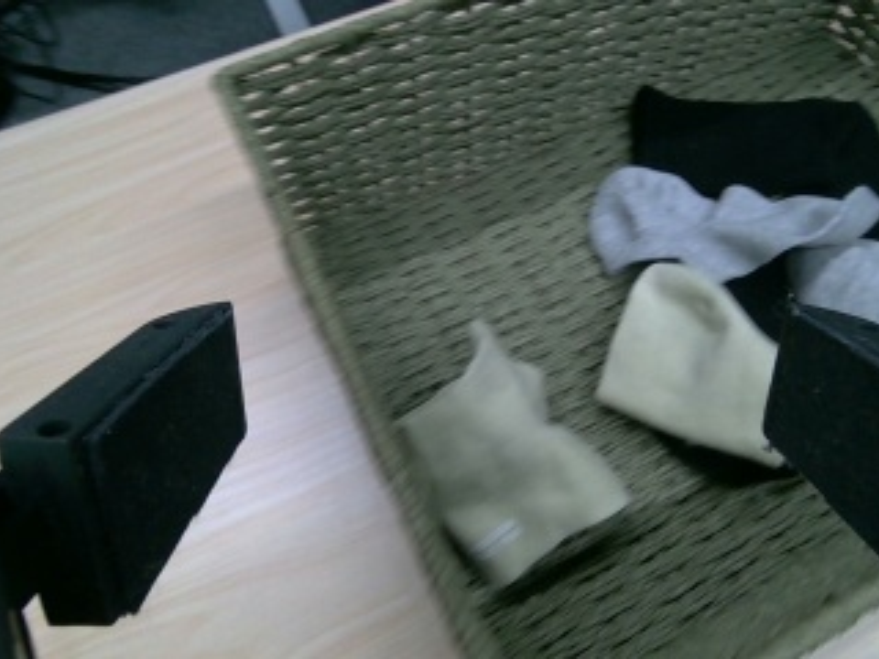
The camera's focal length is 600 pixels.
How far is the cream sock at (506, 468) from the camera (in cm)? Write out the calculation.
Physical span ≈ 7.7 cm
Endpoints: (446, 386), (560, 541)
Apparent span = √((560 - 446)² + (541 - 386)²) = 192 px
Distance from the camera = focal length × physical span / apparent span = 600 × 7.7 / 192 = 24.1 cm
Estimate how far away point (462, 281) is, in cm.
32.0
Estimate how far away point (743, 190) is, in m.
0.326
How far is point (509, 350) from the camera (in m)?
0.301
